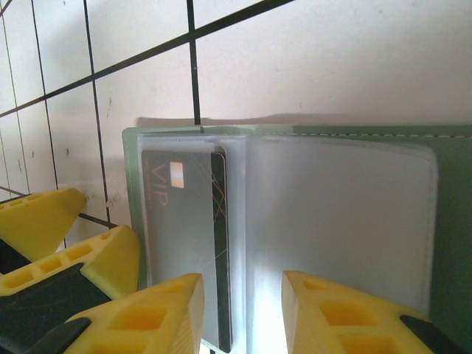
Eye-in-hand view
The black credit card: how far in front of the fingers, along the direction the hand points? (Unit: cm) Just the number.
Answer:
5
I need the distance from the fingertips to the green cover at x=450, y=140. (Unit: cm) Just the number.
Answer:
7
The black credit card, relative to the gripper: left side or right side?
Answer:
left
